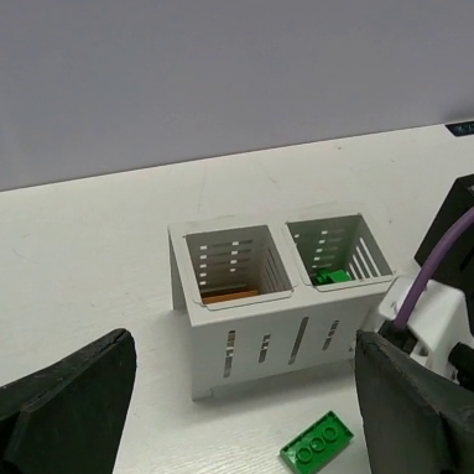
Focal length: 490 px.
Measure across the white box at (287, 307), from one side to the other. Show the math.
Real span ~ 14.8 cm
Edge pixels: (268, 214), (300, 368)
Span in the image = sqrt((300 - 268)**2 + (368 - 214)**2) = 157 px
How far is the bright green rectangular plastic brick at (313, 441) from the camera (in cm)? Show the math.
Real span ~ 3.4 cm
Edge pixels: (305, 431), (329, 461)
Span in the image = sqrt((329 - 305)**2 + (461 - 431)**2) = 38 px
Distance = focal length * real span / span in the image = 490 * 3.4 / 38 = 43.8 cm
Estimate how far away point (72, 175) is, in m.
0.62
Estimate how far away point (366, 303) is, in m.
0.41
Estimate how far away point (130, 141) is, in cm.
61.0
